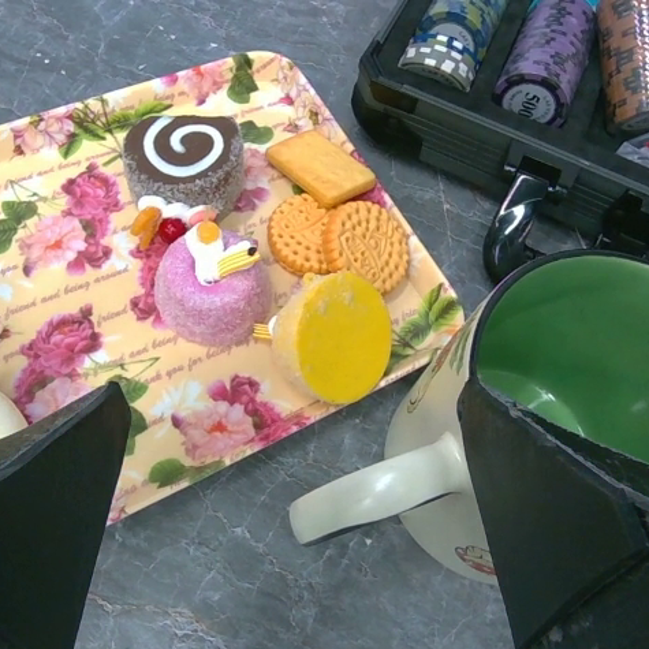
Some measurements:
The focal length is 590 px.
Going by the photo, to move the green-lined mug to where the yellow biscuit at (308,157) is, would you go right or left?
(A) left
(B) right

(A)

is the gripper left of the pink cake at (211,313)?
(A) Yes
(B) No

(B)

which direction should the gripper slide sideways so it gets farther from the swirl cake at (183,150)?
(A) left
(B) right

(B)

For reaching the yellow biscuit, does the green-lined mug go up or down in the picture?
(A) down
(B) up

(B)

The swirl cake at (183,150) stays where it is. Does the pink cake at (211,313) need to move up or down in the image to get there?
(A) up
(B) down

(A)

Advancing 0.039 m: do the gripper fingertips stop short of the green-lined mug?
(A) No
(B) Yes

(B)

